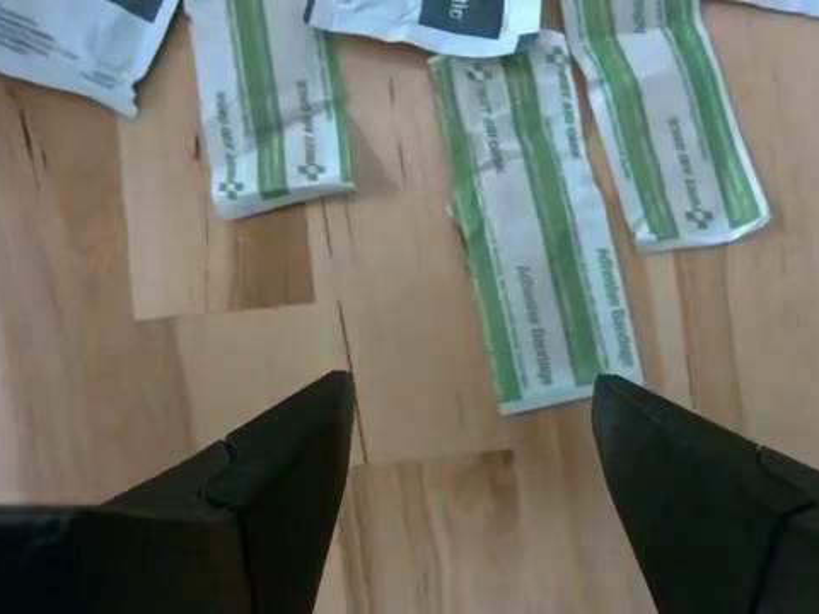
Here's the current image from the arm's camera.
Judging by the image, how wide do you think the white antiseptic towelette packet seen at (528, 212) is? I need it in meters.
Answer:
~0.035 m
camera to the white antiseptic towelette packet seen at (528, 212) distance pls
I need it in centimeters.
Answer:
~13.1 cm
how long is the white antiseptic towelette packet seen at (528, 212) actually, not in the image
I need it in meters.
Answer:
~0.083 m
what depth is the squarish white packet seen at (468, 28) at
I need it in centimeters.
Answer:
~13.3 cm
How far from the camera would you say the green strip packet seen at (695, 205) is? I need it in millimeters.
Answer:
~132 mm
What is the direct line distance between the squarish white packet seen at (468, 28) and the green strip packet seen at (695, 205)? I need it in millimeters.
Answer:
~69 mm
